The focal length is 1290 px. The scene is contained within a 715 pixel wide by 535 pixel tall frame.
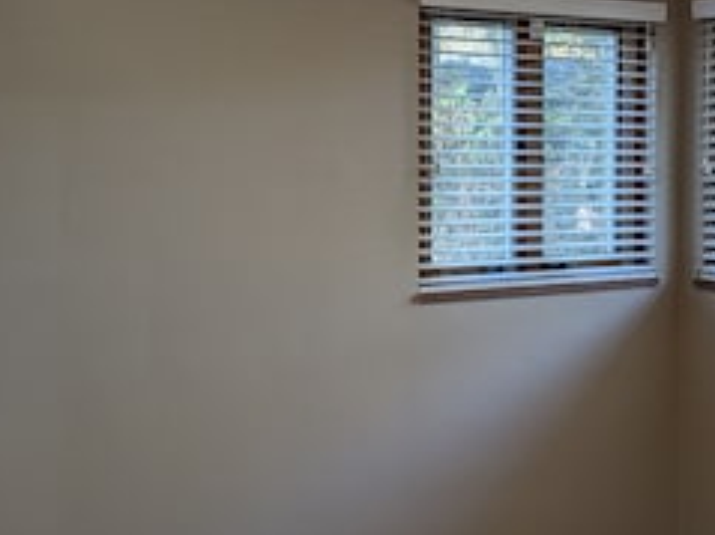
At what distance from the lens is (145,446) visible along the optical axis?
141 inches

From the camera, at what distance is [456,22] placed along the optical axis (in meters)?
3.90

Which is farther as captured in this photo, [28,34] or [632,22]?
[632,22]

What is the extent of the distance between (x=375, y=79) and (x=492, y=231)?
2.07 feet

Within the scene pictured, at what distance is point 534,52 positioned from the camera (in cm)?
402

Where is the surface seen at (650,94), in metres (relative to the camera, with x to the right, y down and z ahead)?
(0.99, -0.59, 4.25)

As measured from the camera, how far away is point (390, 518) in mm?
3935

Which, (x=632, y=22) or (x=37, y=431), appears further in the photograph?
(x=632, y=22)

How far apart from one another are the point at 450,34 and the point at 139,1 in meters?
0.96

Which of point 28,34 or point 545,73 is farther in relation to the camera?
point 545,73

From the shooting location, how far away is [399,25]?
3.80 meters

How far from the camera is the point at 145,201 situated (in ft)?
11.5

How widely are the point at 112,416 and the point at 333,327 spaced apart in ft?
2.17

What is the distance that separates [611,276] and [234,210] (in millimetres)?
1346

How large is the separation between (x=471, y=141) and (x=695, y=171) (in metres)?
0.86

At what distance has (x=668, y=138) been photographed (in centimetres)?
430

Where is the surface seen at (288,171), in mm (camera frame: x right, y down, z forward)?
(-189, -272, 3682)

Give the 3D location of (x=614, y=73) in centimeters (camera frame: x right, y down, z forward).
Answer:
(86, -65, 420)

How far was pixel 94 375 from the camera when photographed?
11.5ft

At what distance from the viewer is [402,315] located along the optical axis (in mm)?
3887

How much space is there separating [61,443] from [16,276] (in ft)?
1.47
